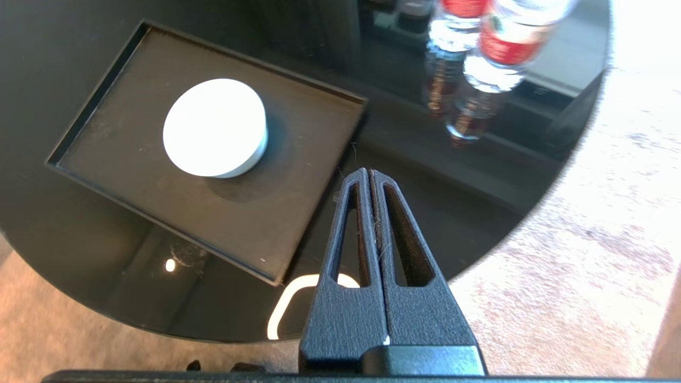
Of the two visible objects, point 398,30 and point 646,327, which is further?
point 646,327

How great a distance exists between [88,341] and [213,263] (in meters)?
1.00

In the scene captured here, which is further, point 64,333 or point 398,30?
point 64,333

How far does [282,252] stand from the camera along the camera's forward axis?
0.39 metres

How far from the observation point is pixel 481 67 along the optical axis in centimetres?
37.9

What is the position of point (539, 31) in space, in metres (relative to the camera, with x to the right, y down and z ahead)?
(0.182, -0.148, 0.313)

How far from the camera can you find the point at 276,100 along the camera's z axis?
1.454 feet

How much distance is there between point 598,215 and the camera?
0.77 m

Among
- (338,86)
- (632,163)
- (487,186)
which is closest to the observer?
(487,186)

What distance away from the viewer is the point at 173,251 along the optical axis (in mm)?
412

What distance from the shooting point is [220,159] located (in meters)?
0.40

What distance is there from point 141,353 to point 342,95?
105.2 cm

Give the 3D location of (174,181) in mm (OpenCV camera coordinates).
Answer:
(-212, -14, 432)

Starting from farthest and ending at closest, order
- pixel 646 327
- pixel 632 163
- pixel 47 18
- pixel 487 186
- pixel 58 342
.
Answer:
pixel 58 342 > pixel 632 163 > pixel 646 327 > pixel 47 18 > pixel 487 186

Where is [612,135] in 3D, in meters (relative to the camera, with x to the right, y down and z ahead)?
(0.656, -0.135, 0.819)

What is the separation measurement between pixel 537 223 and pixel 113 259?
82.8cm

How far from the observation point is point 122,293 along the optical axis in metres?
0.41

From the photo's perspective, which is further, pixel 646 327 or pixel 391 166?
pixel 646 327

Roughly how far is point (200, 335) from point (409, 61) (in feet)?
1.37

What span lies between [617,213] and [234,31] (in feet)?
2.88

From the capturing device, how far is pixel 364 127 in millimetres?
423

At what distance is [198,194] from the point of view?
1.383ft

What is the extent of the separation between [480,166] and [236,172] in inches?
11.16
